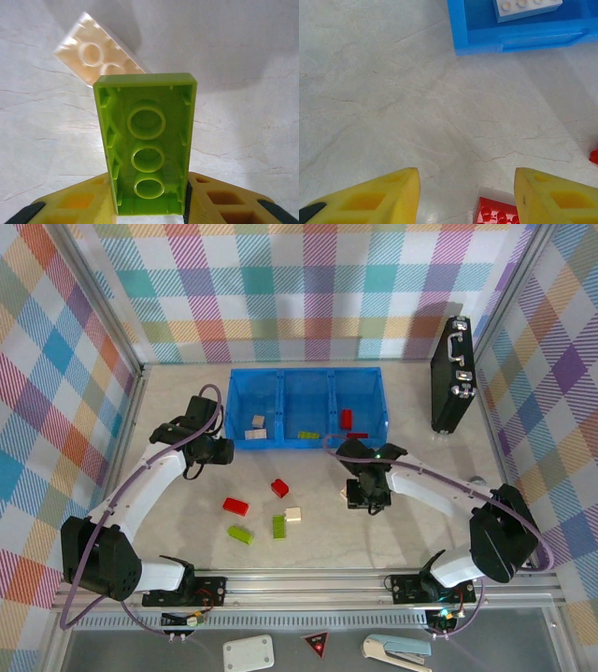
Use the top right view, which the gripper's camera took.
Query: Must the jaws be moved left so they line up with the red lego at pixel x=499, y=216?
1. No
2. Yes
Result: 1
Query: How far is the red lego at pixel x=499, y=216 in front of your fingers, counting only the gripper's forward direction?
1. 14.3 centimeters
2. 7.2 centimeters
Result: 2
